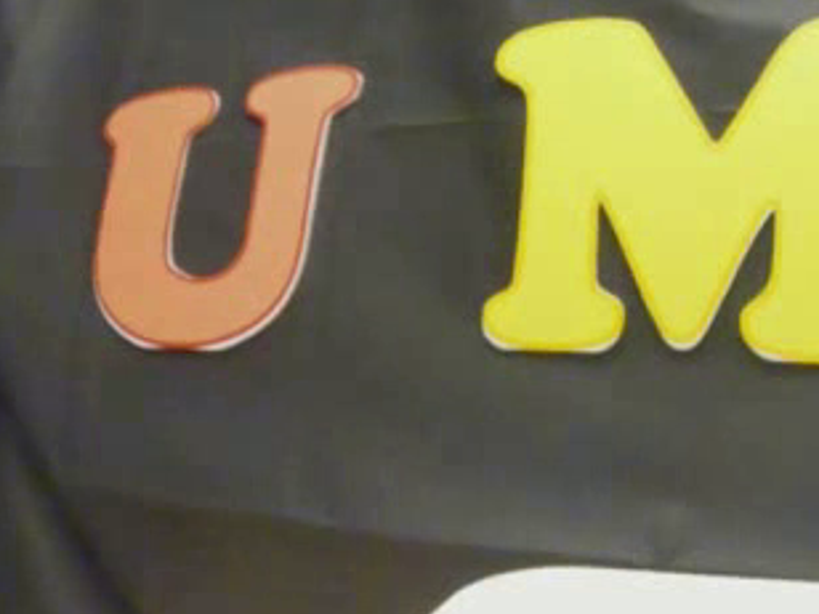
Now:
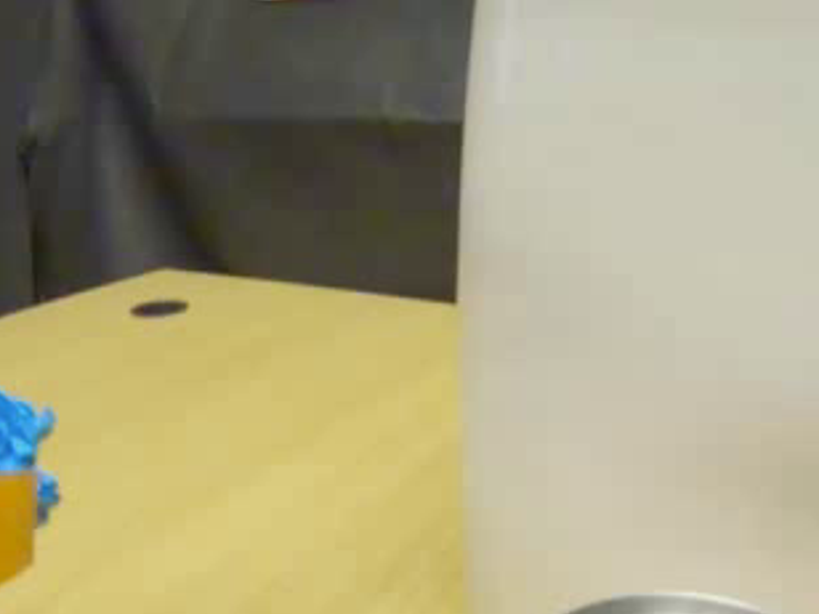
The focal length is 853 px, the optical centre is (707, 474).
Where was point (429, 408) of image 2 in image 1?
out of view
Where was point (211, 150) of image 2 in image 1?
[120, 519]
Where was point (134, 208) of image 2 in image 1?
[58, 566]
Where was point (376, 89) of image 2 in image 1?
[275, 478]
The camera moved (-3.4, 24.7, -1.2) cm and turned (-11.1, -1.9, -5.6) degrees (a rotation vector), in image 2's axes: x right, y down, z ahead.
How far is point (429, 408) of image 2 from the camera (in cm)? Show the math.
Same point in image 1: out of view, so can't triangulate
Depth ≈ 49.5 cm
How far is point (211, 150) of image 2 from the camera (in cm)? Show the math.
Same point in image 1: (120, 519)
Lens distortion: too large to triangulate
Depth ≈ 73.5 cm
